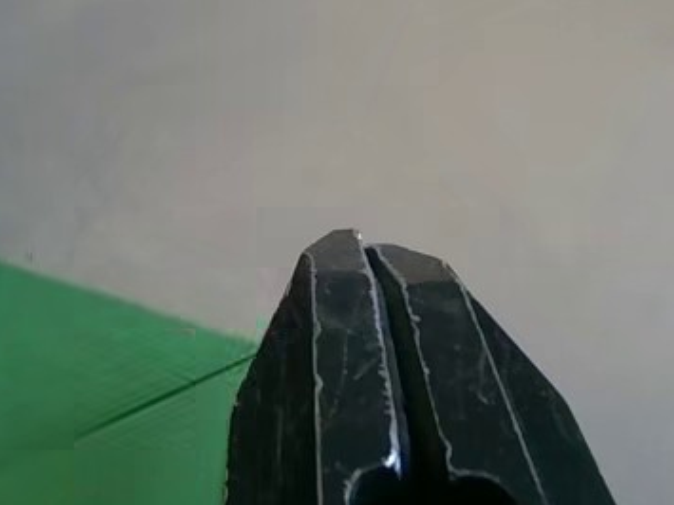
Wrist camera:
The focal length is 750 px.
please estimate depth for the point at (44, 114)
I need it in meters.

about 0.138 meters

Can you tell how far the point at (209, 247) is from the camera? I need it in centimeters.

about 12.9 centimeters

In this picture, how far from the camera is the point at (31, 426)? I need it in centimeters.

about 10.8 centimeters

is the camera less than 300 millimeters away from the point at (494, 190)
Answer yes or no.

yes

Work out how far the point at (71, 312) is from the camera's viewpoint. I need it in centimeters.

about 11.8 centimeters

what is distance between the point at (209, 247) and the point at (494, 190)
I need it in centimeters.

about 5.6 centimeters

